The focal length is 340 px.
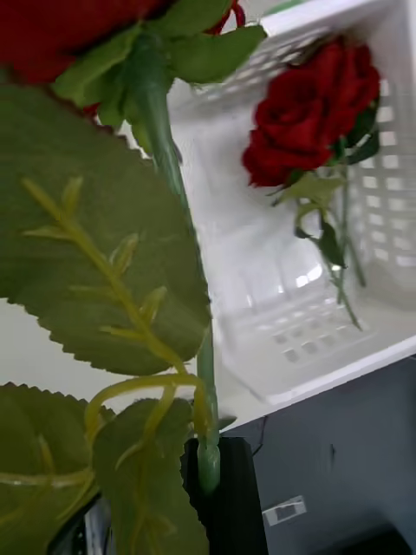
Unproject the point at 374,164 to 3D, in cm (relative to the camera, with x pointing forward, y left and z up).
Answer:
(39.5, -20.0, 13.4)

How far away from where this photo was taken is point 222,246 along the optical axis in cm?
43.4

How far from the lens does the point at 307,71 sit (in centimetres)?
32.7

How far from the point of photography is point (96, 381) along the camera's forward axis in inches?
18.86

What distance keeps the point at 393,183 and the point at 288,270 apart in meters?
0.159

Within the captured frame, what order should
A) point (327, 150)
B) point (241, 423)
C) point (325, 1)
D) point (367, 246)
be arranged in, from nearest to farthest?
1. point (325, 1)
2. point (327, 150)
3. point (367, 246)
4. point (241, 423)

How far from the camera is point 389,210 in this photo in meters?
0.403

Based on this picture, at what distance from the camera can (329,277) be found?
472 mm

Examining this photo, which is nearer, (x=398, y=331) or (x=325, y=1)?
(x=325, y=1)

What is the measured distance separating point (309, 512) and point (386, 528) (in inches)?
21.84

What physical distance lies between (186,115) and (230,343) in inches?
11.41

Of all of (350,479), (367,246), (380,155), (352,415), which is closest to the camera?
(380,155)

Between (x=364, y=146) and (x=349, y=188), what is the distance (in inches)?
2.45

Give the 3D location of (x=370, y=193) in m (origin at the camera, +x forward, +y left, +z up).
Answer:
(0.424, -0.209, 0.106)

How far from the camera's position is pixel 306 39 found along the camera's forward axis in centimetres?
30.1

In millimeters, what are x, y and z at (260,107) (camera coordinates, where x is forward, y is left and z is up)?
(356, -60, 181)

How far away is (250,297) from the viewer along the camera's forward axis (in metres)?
0.463

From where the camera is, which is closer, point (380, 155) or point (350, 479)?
point (380, 155)

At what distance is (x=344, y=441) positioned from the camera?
65.99 inches

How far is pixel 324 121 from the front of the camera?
33.5 cm

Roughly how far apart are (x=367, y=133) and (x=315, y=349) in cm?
26.0

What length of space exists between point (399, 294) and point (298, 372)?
0.174m

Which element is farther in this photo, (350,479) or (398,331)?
(350,479)
